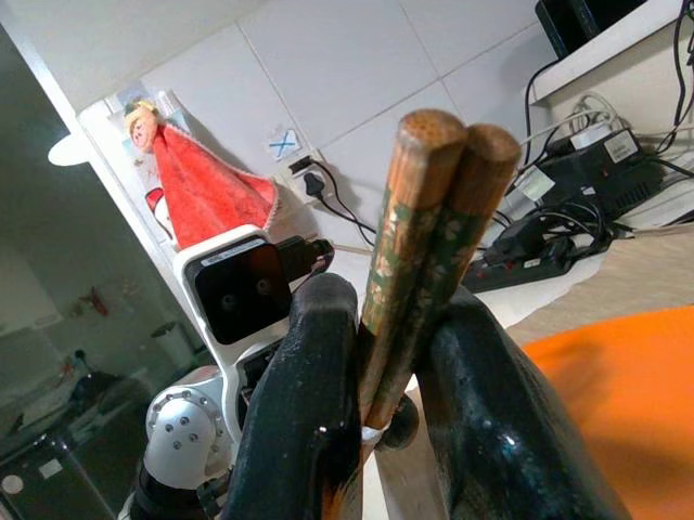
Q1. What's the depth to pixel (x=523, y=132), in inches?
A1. 33.2 inches, roughly.

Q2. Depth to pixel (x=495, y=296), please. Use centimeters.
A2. Pixel (x=495, y=296) sits about 62.9 centimeters away.

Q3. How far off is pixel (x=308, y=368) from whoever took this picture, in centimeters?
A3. Pixel (x=308, y=368) sits about 6.4 centimeters away.

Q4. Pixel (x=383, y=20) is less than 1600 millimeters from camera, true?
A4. yep

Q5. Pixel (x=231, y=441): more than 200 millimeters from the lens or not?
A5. yep

